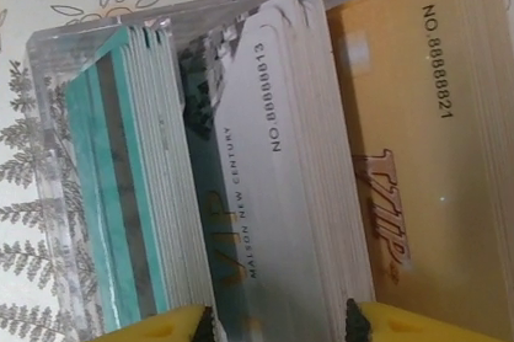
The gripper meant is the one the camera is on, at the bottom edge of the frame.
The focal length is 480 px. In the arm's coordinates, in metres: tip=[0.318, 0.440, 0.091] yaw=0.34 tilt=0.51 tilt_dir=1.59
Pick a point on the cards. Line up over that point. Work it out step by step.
Cards: pixel (284, 181)
Where the gripper would land: (263, 293)
Error right in the picture ≈ 0.005 m
Error up in the picture ≈ 0.028 m
Picture right, in the arm's axes = (cos(yaw), sin(yaw)) = (cos(0.34), sin(0.34)) = (0.943, 0.333)
Picture up, in the arm's axes = (-sin(yaw), cos(yaw)) = (-0.333, 0.943)
Move = error right × picture right + error up × picture up = 0.005 × (0.943, 0.333) + 0.028 × (-0.333, 0.943) = (-0.005, 0.028) m
New position = tip + move = (0.318, 0.440) + (-0.005, 0.028) = (0.313, 0.468) m
Length of the move = √((-0.005)² + 0.028²) = 0.028 m
Lined up to begin with (within 0.02 m)? 0.028 ≥ 0.02, so no
